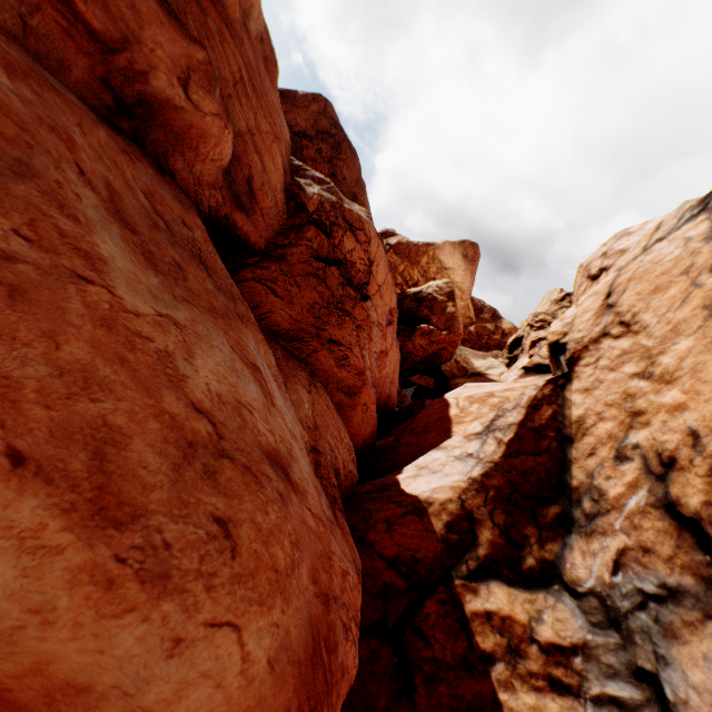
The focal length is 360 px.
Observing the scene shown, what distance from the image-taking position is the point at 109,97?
406 inches

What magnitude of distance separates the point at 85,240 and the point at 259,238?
463 inches

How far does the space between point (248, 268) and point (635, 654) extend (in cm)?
1698

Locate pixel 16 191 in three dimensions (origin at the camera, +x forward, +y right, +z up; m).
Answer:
(4.97, -4.75, 2.29)

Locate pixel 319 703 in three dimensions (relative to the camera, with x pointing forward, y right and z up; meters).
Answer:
(4.98, -0.51, -4.87)

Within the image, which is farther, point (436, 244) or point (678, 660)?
point (436, 244)

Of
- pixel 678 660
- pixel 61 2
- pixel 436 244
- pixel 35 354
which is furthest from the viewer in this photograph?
pixel 436 244

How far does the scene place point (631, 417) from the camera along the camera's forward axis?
10.3 m

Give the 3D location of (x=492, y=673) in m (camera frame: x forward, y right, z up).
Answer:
(8.74, 3.35, -7.80)

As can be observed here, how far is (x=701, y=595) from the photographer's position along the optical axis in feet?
24.4

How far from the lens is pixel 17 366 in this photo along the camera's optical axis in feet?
12.8

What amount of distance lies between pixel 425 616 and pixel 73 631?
8686mm

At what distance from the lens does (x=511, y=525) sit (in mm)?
11180

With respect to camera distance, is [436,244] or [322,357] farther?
[436,244]

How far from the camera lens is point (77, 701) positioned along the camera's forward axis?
3.59 m

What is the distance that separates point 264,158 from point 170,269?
40.7 ft

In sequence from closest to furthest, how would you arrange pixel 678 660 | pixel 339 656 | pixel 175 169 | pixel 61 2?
pixel 339 656, pixel 678 660, pixel 61 2, pixel 175 169

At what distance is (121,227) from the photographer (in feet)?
22.1

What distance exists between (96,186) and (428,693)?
13.2 meters

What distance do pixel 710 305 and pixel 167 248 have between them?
1342 centimetres

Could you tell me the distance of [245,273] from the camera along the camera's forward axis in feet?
49.5

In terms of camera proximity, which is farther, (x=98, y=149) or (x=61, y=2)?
(x=61, y=2)

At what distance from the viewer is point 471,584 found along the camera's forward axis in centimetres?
1014
